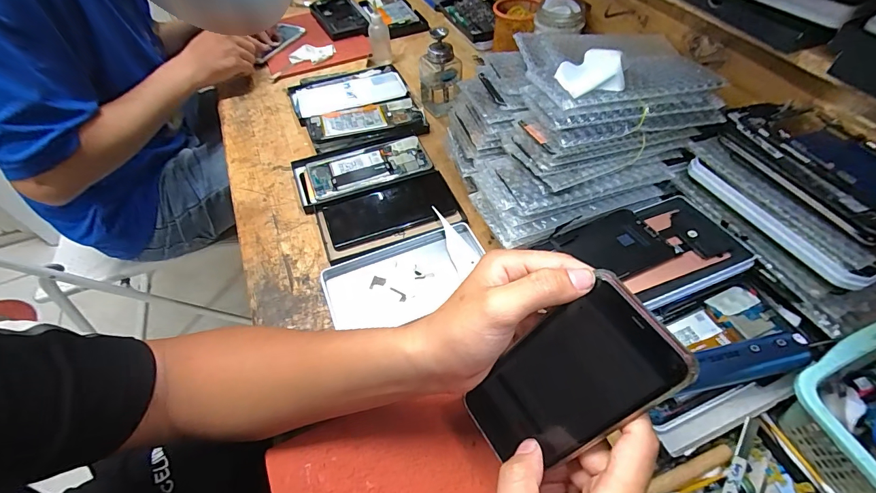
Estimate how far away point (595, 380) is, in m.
0.242
